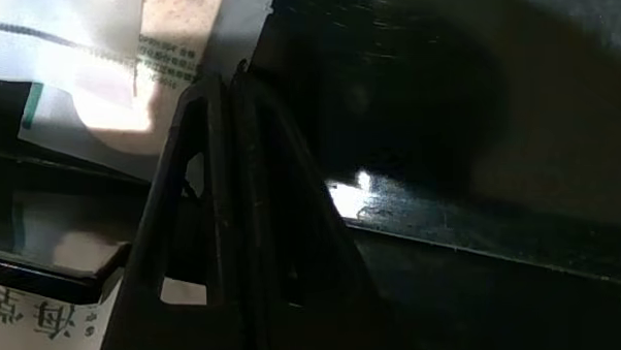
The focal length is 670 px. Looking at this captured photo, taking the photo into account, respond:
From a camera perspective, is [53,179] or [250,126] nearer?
[250,126]

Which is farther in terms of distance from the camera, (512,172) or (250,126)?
(512,172)

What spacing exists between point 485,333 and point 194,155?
5.8cm

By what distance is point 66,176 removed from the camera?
135mm

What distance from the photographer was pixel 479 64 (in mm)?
137

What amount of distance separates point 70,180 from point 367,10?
0.069 m

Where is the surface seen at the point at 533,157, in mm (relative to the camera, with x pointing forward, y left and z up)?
(142, -42, 4)

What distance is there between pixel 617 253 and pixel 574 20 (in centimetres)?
4.8

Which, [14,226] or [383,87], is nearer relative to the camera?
[14,226]

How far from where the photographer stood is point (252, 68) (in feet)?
0.440

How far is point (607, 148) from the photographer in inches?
5.61

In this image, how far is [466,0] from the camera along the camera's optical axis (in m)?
0.134

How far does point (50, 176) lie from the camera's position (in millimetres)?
133

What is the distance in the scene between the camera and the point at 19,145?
135mm

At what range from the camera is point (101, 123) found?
0.134m

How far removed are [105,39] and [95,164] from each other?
0.027m

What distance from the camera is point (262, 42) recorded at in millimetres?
133

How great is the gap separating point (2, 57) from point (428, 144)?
0.289 ft

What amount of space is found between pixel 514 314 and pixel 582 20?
5.6cm

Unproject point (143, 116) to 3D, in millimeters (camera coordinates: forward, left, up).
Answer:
(134, 34, 12)

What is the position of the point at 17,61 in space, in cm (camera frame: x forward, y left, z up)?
(12.7, 6.0, 2.3)
